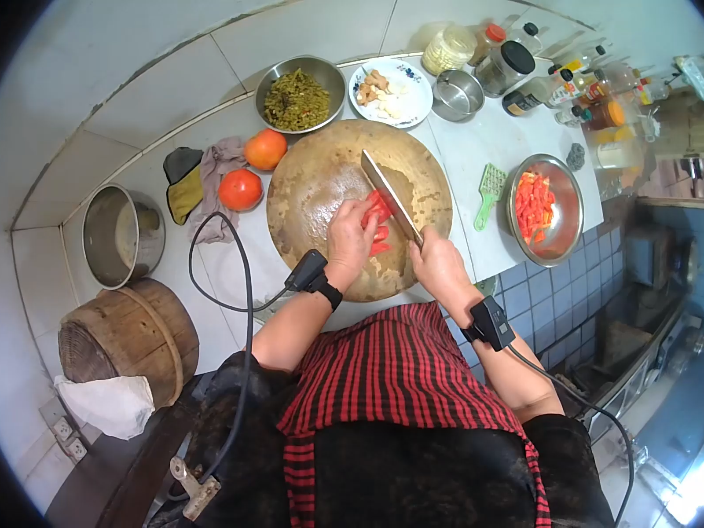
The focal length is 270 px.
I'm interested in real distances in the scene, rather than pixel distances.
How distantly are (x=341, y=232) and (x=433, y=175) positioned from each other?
0.766 feet

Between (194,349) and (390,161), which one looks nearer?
(390,161)

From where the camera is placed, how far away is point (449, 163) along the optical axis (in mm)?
572

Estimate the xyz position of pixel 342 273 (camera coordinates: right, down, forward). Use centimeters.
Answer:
(-1.5, 1.5, 45.0)

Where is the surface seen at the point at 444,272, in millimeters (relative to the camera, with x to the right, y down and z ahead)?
(132, 13, 372)

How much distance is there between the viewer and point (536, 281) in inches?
57.67

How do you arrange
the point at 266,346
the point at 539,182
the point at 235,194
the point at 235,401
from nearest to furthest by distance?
the point at 235,401
the point at 266,346
the point at 235,194
the point at 539,182

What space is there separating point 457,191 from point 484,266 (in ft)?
0.631

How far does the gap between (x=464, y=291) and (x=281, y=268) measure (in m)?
0.388

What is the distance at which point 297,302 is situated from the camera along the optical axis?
1.273 ft

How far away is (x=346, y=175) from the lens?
0.511m

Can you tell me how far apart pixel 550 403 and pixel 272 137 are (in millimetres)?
634

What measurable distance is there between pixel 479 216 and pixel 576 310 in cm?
180.7

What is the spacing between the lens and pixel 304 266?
398mm

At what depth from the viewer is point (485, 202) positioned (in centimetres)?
58.5

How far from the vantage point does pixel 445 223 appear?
531 mm

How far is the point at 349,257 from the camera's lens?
44.8 cm

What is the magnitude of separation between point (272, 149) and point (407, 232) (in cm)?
31.2

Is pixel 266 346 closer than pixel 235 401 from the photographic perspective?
No

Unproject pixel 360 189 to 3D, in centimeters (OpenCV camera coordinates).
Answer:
(1.6, -14.5, 51.4)

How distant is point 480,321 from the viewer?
1.029 feet

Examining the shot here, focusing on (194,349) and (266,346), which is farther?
(194,349)

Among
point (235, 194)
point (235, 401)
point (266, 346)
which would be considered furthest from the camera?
point (235, 194)
